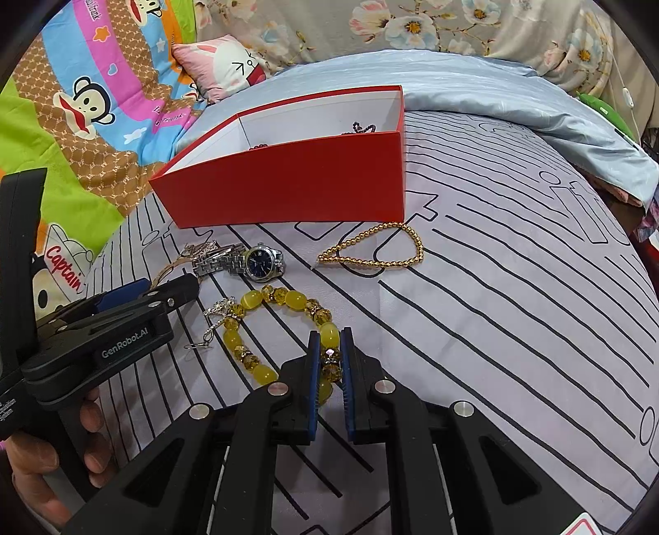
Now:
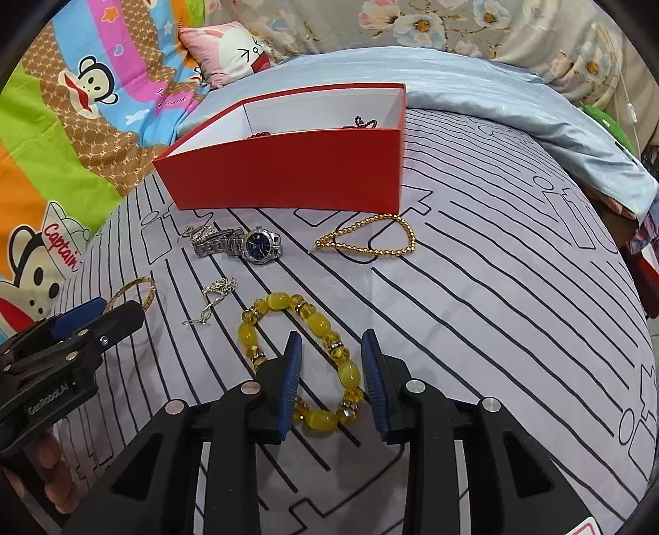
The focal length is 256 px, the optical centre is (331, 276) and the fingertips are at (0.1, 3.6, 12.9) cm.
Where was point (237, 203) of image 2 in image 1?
[237, 219]
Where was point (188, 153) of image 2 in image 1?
[186, 170]
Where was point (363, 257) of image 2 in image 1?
[369, 270]
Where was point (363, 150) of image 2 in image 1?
[363, 156]
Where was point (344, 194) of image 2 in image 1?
[347, 204]
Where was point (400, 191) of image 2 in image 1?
[404, 197]
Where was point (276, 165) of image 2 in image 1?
[273, 178]
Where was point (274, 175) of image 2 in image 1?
[272, 188]
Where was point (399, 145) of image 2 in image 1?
[399, 149]
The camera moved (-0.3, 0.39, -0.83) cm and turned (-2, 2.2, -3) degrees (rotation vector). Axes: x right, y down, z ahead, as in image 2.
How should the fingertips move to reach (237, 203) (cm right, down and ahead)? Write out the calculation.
In image 1: (237, 219)
Lens distortion: small
With the camera's turn undone = (237, 219) rotated by (2, -2.2, 3) degrees = (228, 203)
Parallax in x = 228 − 237 = -9 px, too small to triangulate
Estimated depth ≈ 20.8 cm
Right of the camera ≈ -8.2 cm
Down from the camera ≈ -6.5 cm
From the fingertips = (right, down, depth) − fingertips = (-8.2, -6.5, 20.8) − (0.1, 3.6, 12.9) = (-8.3, -10.1, 7.9) cm
Between the fingers? no
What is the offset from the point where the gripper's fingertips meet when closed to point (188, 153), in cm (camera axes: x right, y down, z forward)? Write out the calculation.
In image 1: (186, 170)
Lens distortion: too large to triangulate
Estimated depth ≈ 17.0 cm
Right of the camera ≈ -11.8 cm
Down from the camera ≈ -10.2 cm
From the fingertips = (right, down, depth) − fingertips = (-11.8, -10.2, 17.0) − (0.1, 3.6, 12.9) = (-11.9, -13.8, 4.1) cm
Between the fingers? no
